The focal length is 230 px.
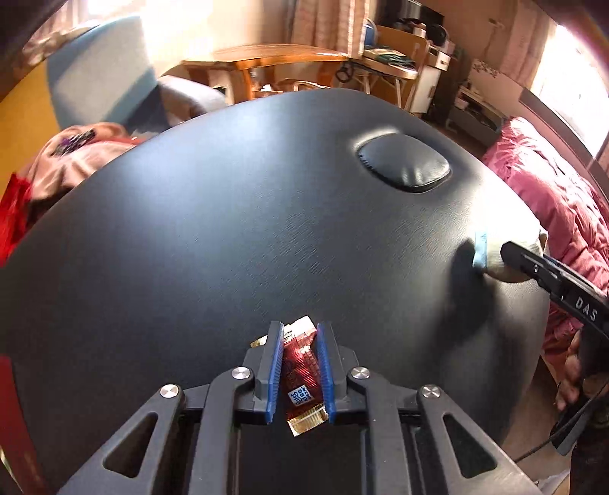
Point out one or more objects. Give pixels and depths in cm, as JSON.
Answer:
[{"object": "black padded table", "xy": [228, 229], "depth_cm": 18.2}, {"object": "sock", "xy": [495, 259], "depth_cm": 14.7}]

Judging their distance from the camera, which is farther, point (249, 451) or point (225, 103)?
point (225, 103)

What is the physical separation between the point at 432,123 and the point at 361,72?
972 mm

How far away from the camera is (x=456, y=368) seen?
131 mm

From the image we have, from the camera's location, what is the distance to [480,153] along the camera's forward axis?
1.436 metres

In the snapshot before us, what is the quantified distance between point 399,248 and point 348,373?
0.136 m

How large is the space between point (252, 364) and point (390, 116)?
443 mm

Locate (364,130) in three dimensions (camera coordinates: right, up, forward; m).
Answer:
(0.095, 0.199, 0.292)

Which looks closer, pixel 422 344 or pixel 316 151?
pixel 422 344

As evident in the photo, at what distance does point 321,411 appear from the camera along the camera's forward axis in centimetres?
10.0

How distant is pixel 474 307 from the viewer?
0.513 feet

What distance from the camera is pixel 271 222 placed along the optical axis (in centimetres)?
18.7

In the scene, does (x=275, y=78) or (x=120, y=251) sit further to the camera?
(x=275, y=78)

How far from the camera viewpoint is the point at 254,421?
0.061 metres

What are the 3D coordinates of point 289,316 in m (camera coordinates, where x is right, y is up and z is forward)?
(-0.007, -0.033, 0.149)

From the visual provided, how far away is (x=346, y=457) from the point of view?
0.103 metres

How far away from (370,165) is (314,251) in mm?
146

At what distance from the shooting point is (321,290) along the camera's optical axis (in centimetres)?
16.0
